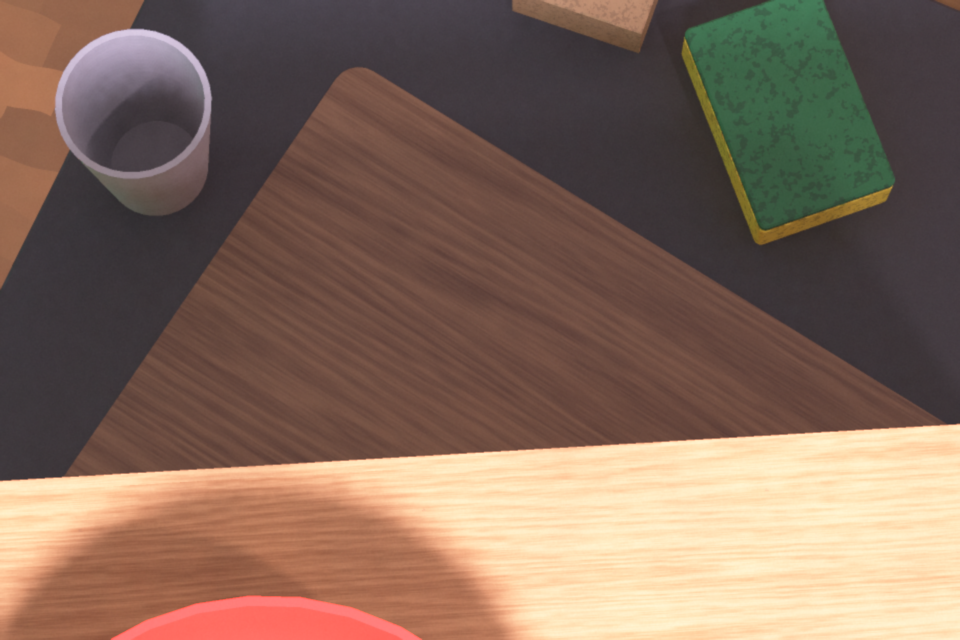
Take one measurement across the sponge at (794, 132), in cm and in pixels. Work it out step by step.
True size: about 11.0 cm
Edge pixels: (746, 9), (829, 220)
Size in pixels = sqrt((829 - 746)^2 + (220 - 9)^2) = 227 px
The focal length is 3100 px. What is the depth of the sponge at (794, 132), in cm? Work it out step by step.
Distance = focal length * true size / size in pixels = 3100 * 11.0 / 227 = 150.2 cm
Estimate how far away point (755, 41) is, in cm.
149.5
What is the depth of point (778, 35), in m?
1.495
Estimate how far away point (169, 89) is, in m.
1.476
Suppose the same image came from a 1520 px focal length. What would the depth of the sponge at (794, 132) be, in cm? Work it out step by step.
Distance = focal length * true size / size in pixels = 1520 * 11.0 / 227 = 73.7 cm
